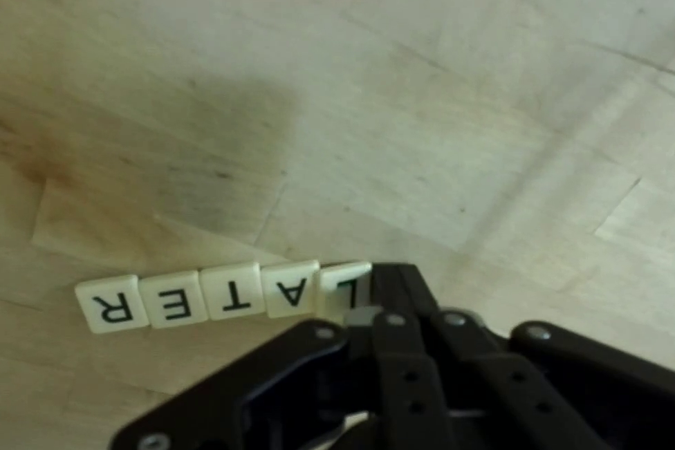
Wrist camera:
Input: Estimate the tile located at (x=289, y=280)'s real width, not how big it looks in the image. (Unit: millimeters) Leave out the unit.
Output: 18
